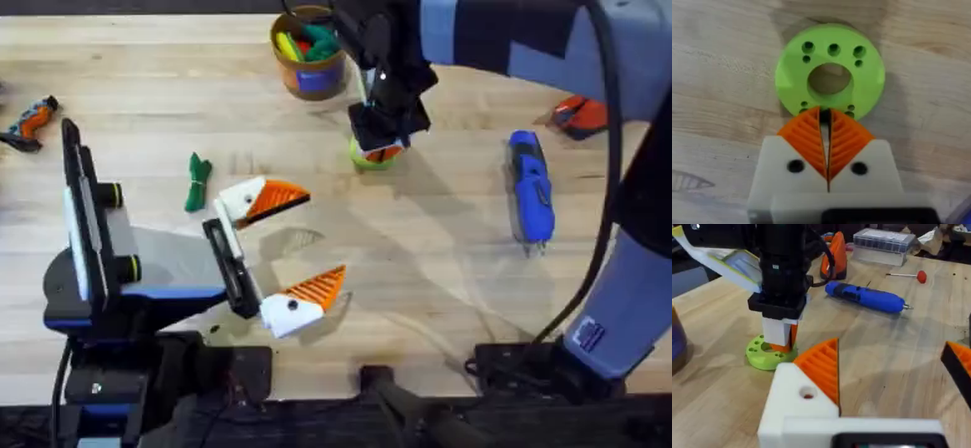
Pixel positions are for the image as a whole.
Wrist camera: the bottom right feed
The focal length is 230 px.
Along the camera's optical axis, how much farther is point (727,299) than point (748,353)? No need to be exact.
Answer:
about 0.20 meters
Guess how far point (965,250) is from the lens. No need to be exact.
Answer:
about 1.26 meters
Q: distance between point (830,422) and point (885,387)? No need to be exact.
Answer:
about 0.28 meters
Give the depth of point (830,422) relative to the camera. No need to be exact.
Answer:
about 0.10 meters
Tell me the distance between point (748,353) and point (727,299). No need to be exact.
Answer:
about 0.26 meters
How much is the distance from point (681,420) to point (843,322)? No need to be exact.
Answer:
about 0.34 meters
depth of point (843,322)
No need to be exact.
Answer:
about 0.51 meters
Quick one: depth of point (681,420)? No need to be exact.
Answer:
about 0.32 meters
